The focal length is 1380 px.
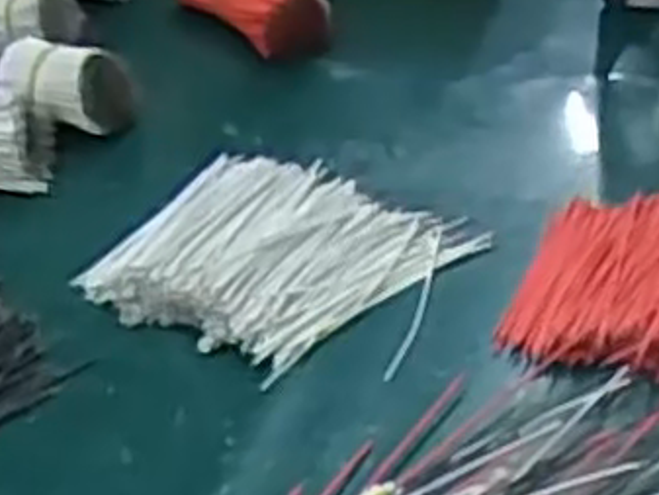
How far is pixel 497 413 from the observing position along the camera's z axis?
41.7cm

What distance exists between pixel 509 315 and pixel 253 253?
9.1 cm

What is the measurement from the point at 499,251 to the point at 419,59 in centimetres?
12.8

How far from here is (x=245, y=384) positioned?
445 millimetres

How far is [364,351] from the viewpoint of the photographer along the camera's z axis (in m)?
0.453

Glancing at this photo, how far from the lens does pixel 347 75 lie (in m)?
0.595

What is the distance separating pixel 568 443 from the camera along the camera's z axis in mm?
403

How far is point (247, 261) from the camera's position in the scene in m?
0.473

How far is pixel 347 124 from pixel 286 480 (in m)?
0.201

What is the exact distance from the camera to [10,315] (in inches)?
18.96

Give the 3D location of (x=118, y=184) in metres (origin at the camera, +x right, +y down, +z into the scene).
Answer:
(-0.083, -0.024, 0.554)

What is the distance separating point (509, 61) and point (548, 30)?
0.132ft

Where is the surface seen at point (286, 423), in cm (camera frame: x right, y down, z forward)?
(-1.3, 5.4, 42.5)

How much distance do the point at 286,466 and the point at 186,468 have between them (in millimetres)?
31

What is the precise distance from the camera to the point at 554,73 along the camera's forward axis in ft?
1.937

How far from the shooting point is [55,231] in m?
0.526

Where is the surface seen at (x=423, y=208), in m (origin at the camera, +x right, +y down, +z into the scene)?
(0.035, -0.014, 0.510)
